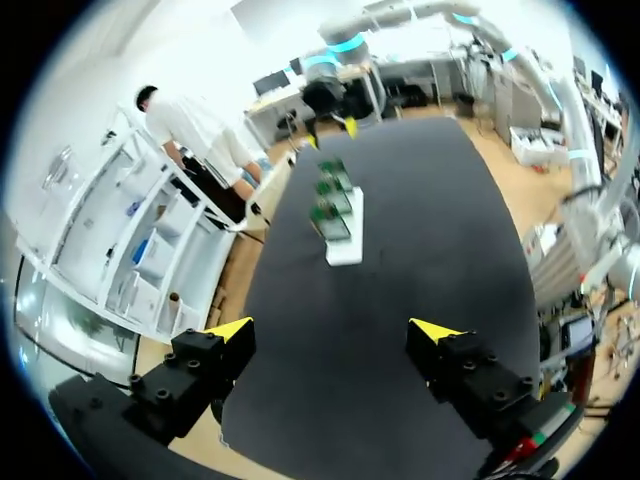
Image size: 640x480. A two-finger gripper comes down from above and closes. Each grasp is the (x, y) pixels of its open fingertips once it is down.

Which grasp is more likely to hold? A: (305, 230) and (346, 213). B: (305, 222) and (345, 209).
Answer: B

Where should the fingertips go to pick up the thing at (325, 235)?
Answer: [[309, 229], [338, 203]]

